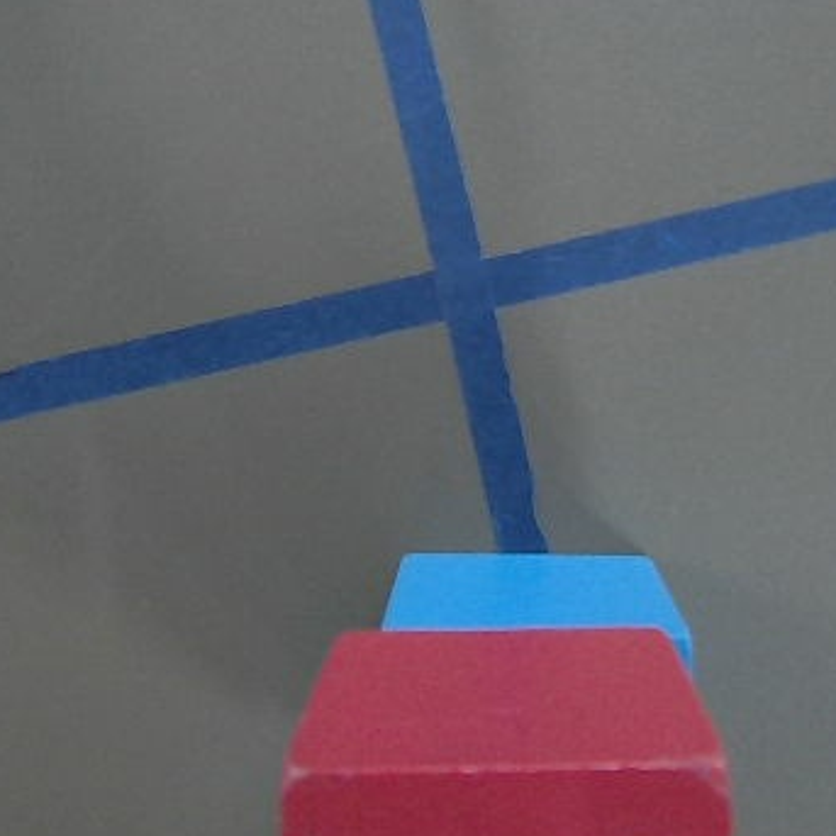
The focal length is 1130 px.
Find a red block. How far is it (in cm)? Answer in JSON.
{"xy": [517, 744], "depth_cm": 13.5}
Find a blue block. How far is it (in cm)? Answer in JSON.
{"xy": [578, 595], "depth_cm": 19.6}
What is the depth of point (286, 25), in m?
0.224
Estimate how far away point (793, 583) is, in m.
0.226
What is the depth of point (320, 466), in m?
0.226
